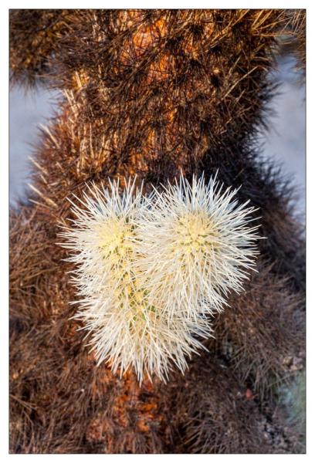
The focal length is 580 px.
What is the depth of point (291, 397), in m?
0.471
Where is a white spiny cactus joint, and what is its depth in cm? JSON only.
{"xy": [156, 270], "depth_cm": 36.4}
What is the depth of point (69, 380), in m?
0.449
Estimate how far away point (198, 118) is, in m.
0.410
